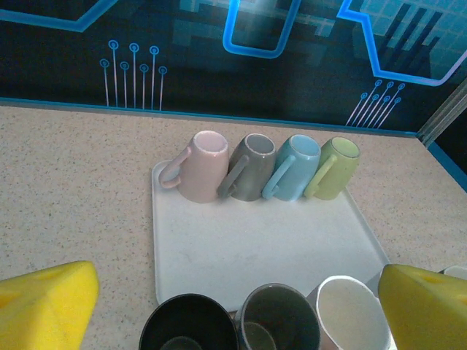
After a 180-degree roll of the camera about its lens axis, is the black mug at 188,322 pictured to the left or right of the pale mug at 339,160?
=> Right.
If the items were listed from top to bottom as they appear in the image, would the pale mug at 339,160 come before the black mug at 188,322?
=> Yes.
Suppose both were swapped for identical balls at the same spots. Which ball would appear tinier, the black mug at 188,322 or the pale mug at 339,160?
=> The pale mug.
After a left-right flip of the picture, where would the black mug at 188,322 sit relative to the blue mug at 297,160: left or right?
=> Right.
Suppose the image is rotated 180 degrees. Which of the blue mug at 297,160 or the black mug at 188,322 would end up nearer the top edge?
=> The black mug.
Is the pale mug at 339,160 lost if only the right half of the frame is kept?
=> No.
